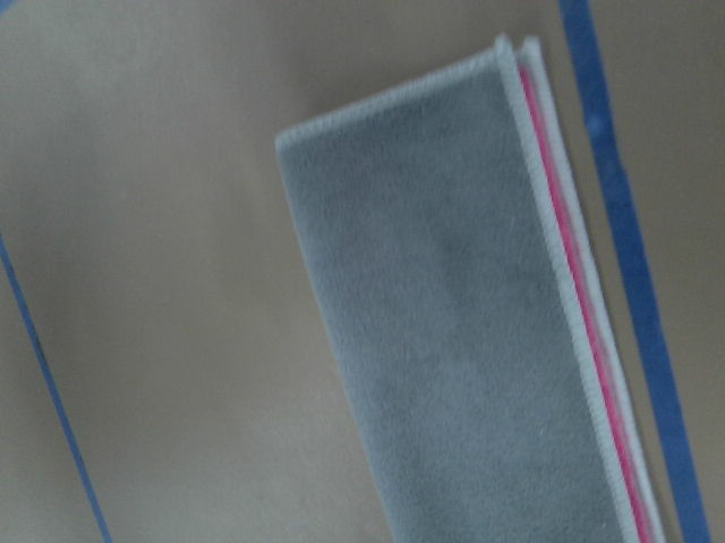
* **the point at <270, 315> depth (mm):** 287
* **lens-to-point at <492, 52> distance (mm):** 207
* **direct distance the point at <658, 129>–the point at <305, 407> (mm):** 215
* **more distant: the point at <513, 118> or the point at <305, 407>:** point at <305, 407>
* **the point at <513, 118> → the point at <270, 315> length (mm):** 161
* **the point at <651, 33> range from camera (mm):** 184
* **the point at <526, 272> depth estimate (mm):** 218
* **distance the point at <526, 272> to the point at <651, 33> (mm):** 97
